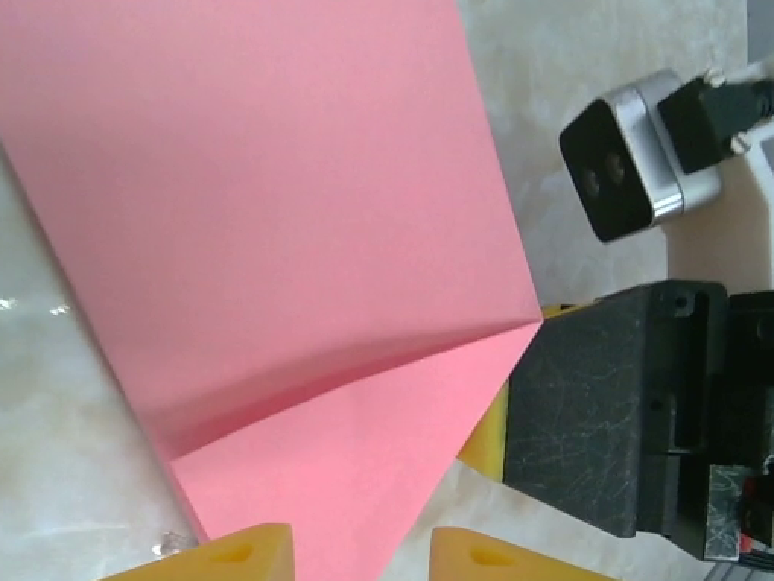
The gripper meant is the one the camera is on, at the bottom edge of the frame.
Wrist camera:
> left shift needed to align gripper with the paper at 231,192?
yep
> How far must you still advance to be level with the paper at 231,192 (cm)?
~6.2 cm
